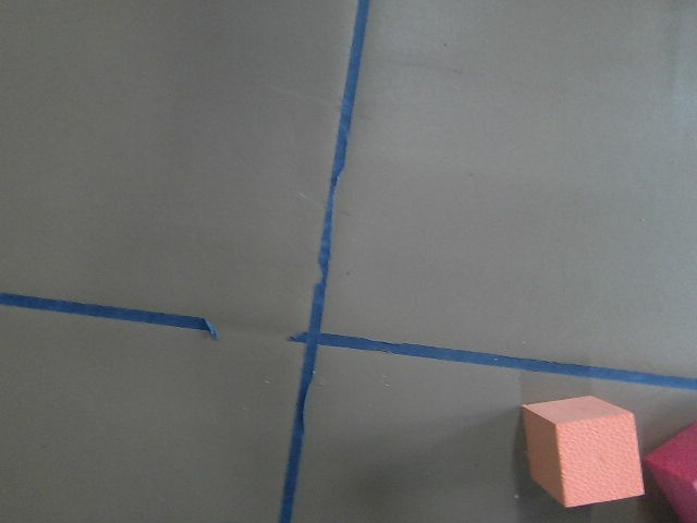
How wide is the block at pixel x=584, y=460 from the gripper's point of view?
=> ~83 millimetres
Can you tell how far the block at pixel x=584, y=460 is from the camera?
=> ~360 millimetres
